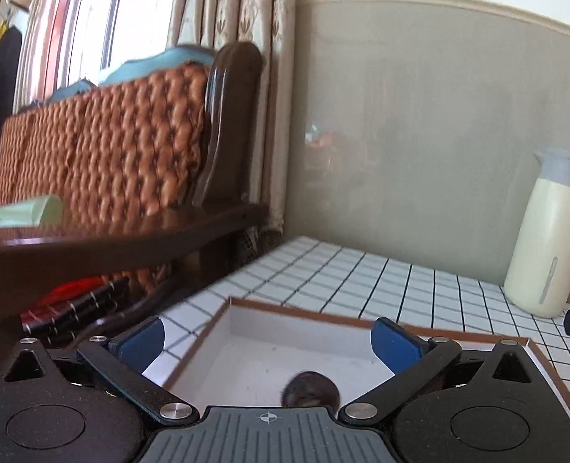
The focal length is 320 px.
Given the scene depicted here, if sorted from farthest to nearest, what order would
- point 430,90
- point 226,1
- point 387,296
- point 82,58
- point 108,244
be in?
1. point 82,58
2. point 226,1
3. point 430,90
4. point 387,296
5. point 108,244

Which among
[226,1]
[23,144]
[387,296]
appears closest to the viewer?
[387,296]

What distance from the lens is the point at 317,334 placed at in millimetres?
287

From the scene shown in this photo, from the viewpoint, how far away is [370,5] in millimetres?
527

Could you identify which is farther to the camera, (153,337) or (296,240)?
(296,240)

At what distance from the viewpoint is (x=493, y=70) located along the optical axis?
17.83 inches

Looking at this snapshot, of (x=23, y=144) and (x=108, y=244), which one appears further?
(x=23, y=144)

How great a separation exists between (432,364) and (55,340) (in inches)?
20.69

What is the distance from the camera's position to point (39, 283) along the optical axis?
229mm

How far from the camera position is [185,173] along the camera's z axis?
0.544 meters

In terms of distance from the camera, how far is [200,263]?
0.525 metres

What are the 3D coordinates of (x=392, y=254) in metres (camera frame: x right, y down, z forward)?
(0.220, 0.046, 0.620)

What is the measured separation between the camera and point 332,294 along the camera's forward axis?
427mm

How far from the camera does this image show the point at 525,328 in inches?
13.84

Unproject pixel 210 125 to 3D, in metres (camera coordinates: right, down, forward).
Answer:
(-0.135, -0.196, 0.545)

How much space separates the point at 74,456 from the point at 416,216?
2.063 feet

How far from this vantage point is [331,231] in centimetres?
67.1

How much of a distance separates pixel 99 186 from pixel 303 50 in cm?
55.4

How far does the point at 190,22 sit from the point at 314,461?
0.826 metres

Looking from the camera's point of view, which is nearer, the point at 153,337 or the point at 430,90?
the point at 153,337

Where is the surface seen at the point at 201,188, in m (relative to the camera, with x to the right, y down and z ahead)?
(-0.147, -0.076, 0.544)

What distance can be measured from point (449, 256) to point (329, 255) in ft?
0.810

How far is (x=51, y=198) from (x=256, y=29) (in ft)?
2.175
